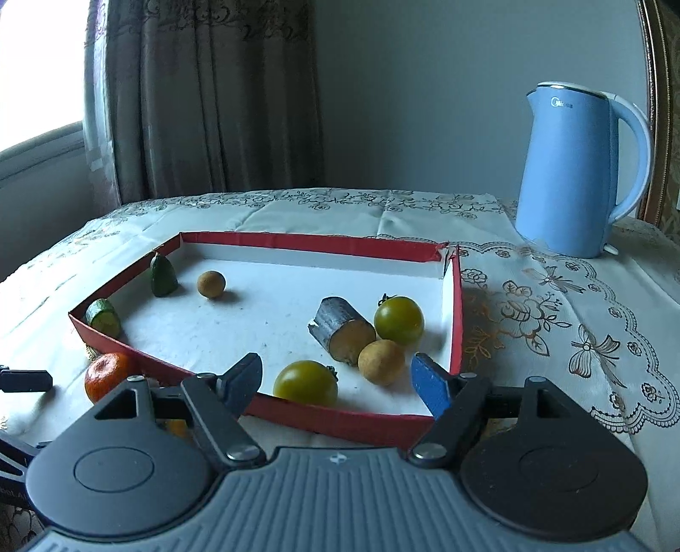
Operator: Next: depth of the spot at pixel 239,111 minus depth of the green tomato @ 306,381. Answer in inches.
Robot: 29.7
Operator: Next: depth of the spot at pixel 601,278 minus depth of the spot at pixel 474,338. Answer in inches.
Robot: 2.4
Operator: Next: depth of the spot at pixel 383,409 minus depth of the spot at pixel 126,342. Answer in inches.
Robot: -2.2
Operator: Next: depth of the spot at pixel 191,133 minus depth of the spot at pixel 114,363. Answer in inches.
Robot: 25.8
